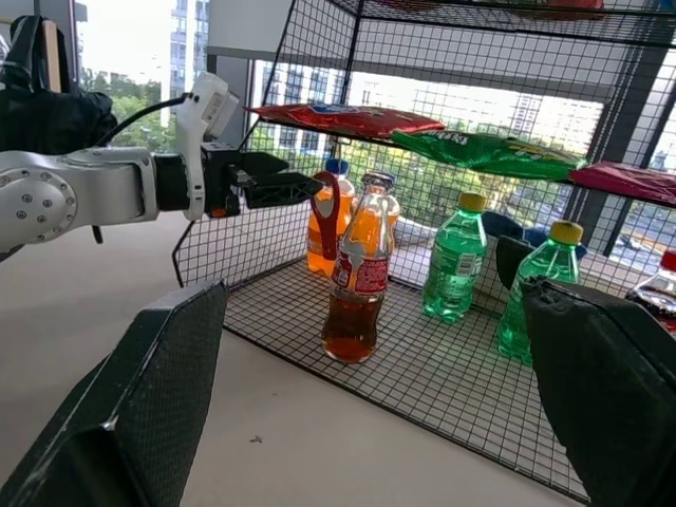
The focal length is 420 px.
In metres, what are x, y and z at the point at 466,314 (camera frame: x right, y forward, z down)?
(0.162, 0.518, 0.074)

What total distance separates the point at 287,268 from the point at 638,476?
0.51 meters

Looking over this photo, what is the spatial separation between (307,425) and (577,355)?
271 millimetres

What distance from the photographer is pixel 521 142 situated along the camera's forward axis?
0.35 metres

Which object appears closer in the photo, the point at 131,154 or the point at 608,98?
the point at 131,154

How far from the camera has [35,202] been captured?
0.934 ft

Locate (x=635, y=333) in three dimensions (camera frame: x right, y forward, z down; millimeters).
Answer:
(49, 68, 13)

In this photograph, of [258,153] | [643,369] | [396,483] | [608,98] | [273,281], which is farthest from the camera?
[608,98]

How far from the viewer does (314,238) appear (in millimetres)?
543

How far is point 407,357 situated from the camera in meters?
0.42

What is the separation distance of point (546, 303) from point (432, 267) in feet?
1.31

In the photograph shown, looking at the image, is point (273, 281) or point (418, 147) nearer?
point (418, 147)

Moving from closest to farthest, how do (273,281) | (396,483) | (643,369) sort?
(643,369), (396,483), (273,281)

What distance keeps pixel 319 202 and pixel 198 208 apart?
4.90 inches

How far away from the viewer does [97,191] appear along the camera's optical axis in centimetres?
31.3

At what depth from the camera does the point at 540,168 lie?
0.31 m

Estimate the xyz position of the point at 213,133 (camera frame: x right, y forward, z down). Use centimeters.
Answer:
(-10.4, 35.6, -10.4)

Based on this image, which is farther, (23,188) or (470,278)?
(470,278)

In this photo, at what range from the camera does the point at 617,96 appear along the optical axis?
2.534ft

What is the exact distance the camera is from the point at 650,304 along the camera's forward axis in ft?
1.26

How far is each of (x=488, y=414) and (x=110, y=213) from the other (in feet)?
1.15

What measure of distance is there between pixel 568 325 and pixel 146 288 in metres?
0.47

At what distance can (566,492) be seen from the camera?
286mm
